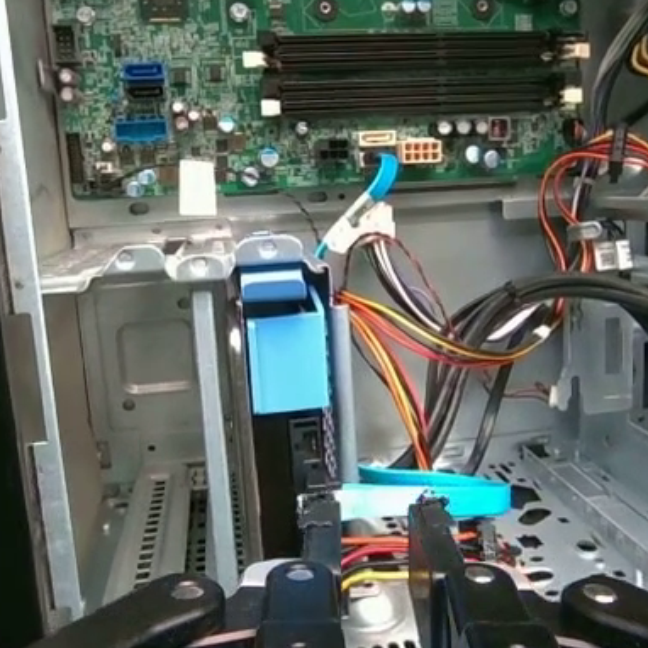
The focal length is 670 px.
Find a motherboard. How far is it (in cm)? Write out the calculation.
Pixel: (280, 26)
Edges: (53, 33), (575, 33)
Size in the image = 575 − 53 = 522 px
Actual size ≈ 23.8 cm
Depth = focal length × actual size / size in the image = 670 × 23.8 / 522 = 30.5 cm
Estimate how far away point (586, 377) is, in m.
0.31
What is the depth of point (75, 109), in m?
0.29
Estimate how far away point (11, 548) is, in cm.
15.9
